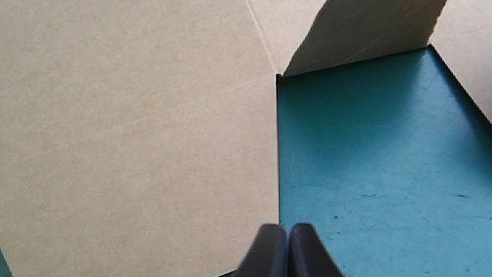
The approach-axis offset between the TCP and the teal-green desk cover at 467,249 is 0.098 meters.
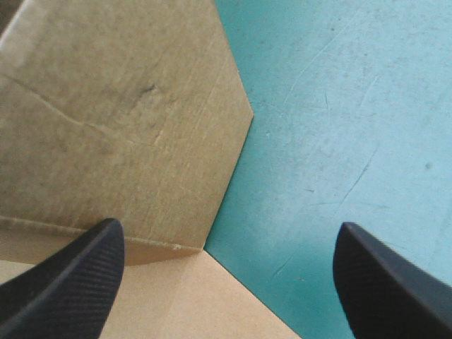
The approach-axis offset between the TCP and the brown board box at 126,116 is 0.009 meters.
